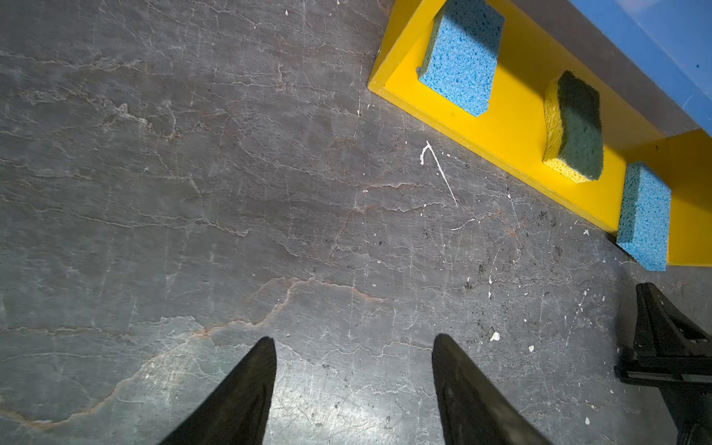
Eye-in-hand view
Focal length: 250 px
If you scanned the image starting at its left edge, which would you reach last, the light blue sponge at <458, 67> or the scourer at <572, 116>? The scourer.
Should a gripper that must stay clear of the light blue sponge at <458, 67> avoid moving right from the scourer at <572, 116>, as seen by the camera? No.
